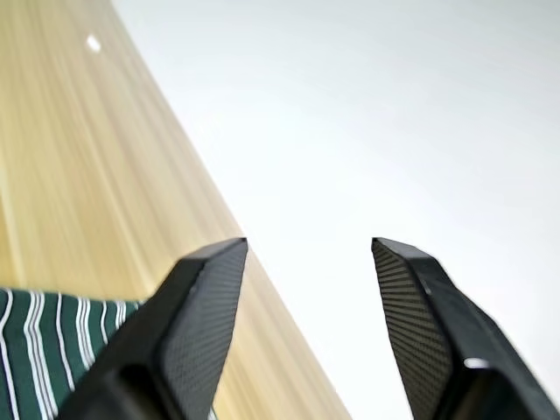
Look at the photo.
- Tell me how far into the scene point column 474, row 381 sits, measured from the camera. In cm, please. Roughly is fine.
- Roughly 5 centimetres.
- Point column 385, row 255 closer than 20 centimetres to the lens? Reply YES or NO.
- YES.
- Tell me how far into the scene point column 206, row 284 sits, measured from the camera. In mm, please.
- Roughly 66 millimetres.
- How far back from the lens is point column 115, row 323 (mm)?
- Roughly 230 millimetres.
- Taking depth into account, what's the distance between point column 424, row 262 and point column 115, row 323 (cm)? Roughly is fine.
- Roughly 25 centimetres.
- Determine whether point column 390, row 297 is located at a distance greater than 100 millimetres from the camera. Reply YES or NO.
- NO.
